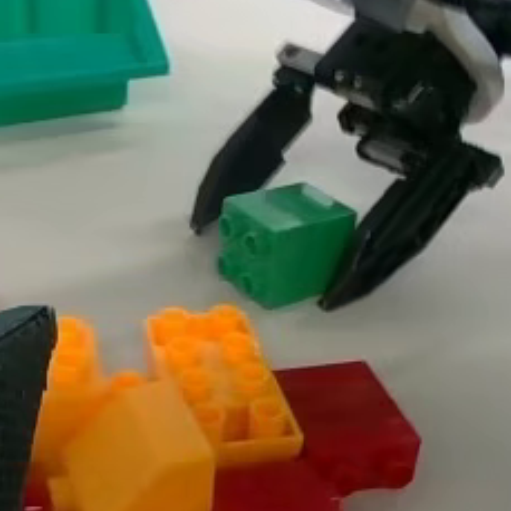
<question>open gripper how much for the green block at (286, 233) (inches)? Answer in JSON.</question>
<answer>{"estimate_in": 1.9}</answer>
